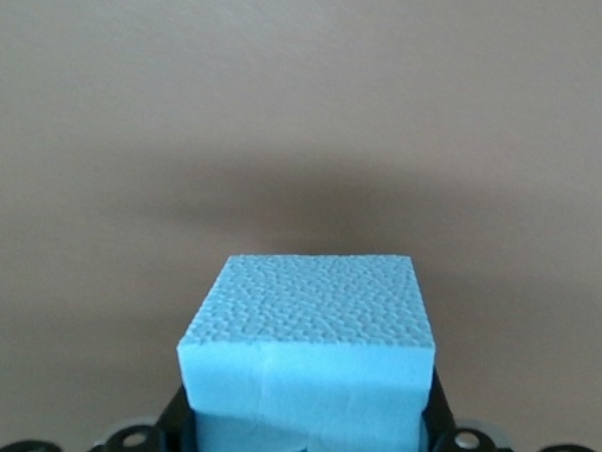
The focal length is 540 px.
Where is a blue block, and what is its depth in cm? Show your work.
Pixel: (305, 352)
Endpoints: (183, 384), (430, 384)
Apparent span = 430 - 183 = 247 px
Physical span ~ 5.9 cm
Depth = focal length * physical span / apparent span = 540 * 5.9 / 247 = 12.9 cm
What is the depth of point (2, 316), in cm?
25.0
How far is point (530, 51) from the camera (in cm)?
25.0
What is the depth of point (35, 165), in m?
0.238
